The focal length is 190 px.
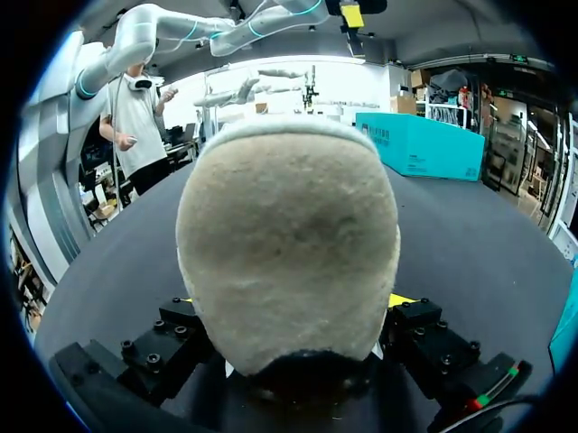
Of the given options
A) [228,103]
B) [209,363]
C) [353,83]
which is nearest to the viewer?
[209,363]

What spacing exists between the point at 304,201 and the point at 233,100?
6.500 ft

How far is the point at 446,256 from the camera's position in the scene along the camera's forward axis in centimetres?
15.3

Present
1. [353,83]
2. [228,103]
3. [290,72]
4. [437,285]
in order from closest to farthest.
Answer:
[437,285] → [290,72] → [228,103] → [353,83]

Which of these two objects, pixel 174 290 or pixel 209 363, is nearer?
pixel 209 363

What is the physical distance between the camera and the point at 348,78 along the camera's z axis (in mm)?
3205

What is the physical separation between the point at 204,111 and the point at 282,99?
242.8 centimetres

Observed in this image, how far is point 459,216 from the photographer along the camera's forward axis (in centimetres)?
21.6

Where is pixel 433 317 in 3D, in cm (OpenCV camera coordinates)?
(5.7, 4.2, 6.0)

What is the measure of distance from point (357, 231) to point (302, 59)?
459.6 cm

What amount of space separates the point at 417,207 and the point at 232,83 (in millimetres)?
1966

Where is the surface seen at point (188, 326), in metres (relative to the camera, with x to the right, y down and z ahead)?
(-0.048, 0.044, 0.061)

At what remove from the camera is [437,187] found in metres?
0.32

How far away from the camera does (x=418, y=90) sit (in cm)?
304.3

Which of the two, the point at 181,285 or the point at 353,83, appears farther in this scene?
the point at 353,83

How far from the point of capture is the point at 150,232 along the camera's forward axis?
21.7cm

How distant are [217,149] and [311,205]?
0.03 m

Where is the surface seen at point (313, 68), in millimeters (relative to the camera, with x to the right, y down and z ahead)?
(105, -1338, 1246)

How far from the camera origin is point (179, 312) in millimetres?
61

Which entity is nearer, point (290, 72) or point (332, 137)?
point (332, 137)

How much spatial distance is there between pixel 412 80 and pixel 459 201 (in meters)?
5.10

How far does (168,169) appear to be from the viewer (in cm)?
102.6

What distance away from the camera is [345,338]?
5.1 cm
